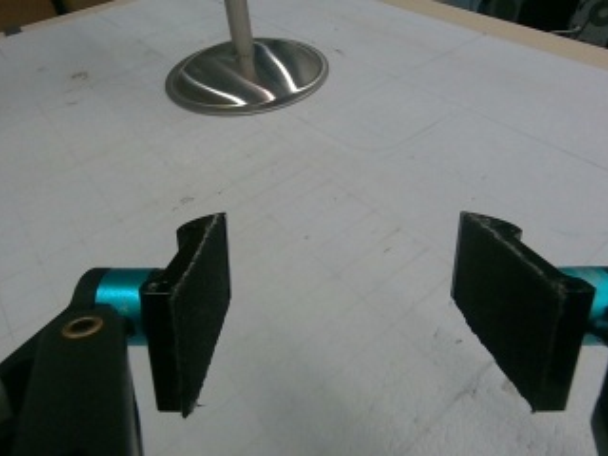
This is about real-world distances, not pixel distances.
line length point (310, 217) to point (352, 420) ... 11.6 centimetres
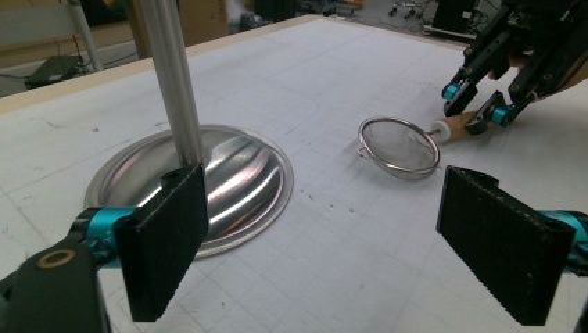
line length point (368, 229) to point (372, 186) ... 4.5 centimetres
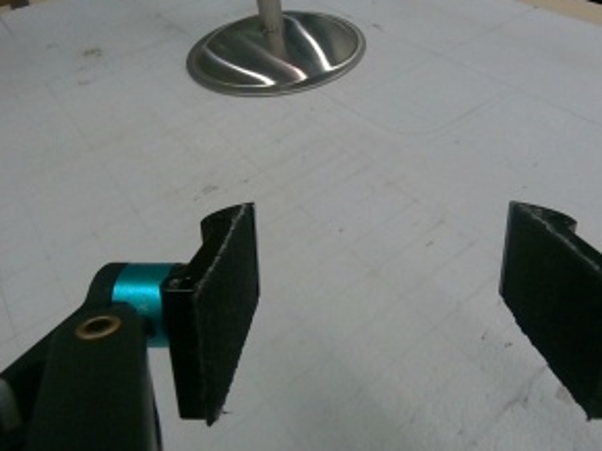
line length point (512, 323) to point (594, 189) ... 10.1 centimetres
